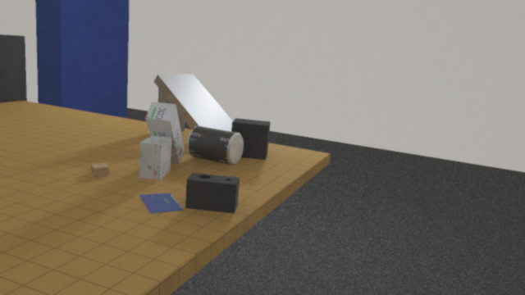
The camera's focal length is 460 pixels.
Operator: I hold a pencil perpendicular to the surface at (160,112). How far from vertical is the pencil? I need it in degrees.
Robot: 38 deg
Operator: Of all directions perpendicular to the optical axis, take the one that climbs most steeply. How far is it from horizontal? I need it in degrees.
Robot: 77 deg
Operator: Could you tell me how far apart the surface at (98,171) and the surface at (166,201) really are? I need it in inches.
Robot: 7.2 inches
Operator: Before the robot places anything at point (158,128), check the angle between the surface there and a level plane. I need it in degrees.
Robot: 52 deg
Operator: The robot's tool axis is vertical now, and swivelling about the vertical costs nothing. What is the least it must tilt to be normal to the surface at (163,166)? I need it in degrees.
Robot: 90 deg
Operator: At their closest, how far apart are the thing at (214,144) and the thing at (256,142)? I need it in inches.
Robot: 0.9 inches
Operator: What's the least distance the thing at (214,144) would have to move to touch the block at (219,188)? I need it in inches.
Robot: 8.7 inches
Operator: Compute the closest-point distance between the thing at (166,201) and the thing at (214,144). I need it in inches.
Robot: 8.5 inches
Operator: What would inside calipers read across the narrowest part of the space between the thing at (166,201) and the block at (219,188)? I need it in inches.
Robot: 0.2 inches
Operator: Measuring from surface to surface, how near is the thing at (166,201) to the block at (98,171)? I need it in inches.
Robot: 5.0 inches
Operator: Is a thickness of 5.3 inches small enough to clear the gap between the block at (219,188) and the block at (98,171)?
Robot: Yes
